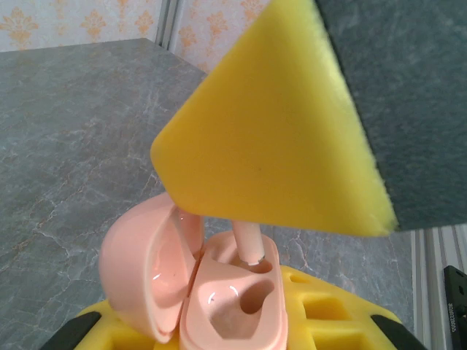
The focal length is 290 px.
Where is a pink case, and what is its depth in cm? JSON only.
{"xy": [226, 302], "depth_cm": 5.9}
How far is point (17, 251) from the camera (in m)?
0.246
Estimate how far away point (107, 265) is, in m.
0.052
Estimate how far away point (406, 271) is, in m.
0.402
